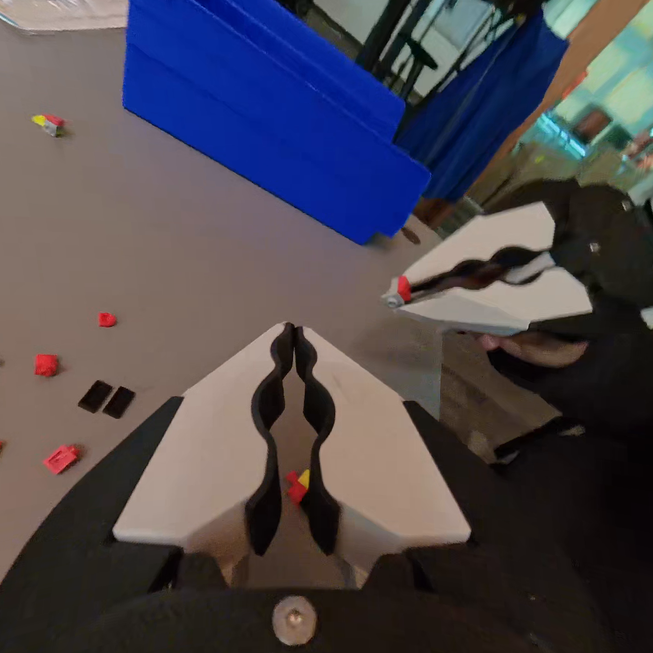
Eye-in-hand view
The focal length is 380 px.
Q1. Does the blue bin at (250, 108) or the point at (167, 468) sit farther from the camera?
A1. Looks like the blue bin at (250, 108).

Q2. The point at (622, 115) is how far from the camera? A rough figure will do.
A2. The camera is 210 in from the point at (622, 115).

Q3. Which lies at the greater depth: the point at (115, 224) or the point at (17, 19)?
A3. The point at (17, 19) is farther.

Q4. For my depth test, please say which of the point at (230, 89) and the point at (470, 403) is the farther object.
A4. The point at (470, 403) is more distant.

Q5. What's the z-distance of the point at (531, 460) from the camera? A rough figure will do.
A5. The camera is 12 in from the point at (531, 460).

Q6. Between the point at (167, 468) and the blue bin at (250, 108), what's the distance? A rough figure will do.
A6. Roughly 14 in in a straight line.

